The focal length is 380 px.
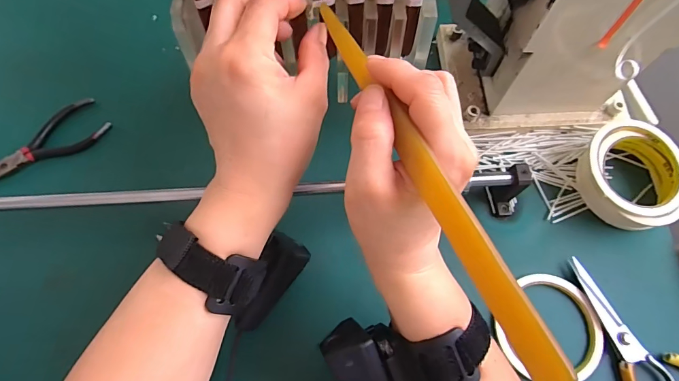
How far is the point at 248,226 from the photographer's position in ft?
0.723

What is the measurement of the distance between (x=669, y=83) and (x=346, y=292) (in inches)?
51.34

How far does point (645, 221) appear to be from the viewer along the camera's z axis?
32.4cm

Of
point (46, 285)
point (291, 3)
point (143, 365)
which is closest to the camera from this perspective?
point (143, 365)

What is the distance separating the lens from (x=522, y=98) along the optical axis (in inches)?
14.06

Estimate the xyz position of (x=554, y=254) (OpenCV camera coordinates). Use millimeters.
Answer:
(203, 60, 350)

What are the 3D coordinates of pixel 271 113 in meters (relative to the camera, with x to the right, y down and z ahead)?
(-0.035, -0.041, 0.206)

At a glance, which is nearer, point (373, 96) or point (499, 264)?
point (499, 264)

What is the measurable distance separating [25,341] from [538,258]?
463mm

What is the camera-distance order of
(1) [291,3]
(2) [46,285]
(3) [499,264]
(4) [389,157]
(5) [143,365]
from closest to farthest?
(3) [499,264] → (4) [389,157] → (5) [143,365] → (1) [291,3] → (2) [46,285]

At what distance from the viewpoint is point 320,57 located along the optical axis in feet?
0.769

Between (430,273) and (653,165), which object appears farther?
(653,165)

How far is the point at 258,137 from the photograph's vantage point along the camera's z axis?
0.686 feet

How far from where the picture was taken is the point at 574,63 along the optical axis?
1.008 feet

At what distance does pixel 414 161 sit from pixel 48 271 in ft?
1.166

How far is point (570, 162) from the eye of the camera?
1.245 ft

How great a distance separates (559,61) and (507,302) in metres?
0.248

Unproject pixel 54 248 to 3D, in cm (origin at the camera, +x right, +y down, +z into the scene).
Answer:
(-25.7, 5.3, 35.9)

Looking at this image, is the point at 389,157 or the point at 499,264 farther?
the point at 389,157

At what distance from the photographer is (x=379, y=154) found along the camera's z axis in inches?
7.13

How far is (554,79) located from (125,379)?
37.8 cm

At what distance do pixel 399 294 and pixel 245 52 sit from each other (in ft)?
0.505

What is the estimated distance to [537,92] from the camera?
0.347 metres
